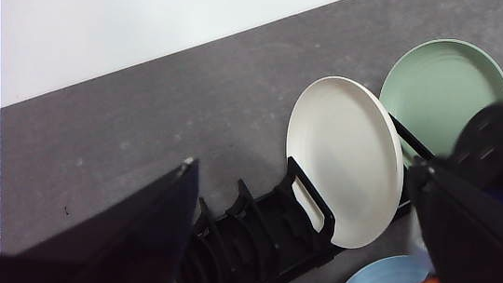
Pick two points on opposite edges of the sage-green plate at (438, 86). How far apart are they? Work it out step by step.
Physical size ≈ 15.5 cm
Opposite edges: (401, 123), (490, 56)
Size in pixels = √((490 − 401)² + (123 − 56)²) = 111 px
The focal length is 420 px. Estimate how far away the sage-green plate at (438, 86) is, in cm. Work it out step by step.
Depth = focal length × physical size ÷ size in pixels = 420 × 15.5 ÷ 111 = 58.6 cm
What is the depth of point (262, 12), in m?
0.923
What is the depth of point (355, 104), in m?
0.513
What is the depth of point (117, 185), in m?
0.615
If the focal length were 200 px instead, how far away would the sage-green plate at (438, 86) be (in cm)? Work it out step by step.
Depth = focal length × physical size ÷ size in pixels = 200 × 15.5 ÷ 111 = 27.9 cm
